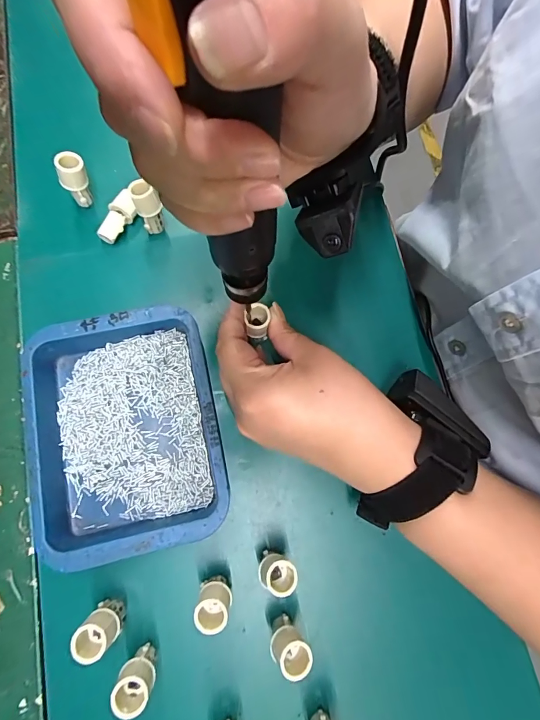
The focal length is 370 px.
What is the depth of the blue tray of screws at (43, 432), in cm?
25.4
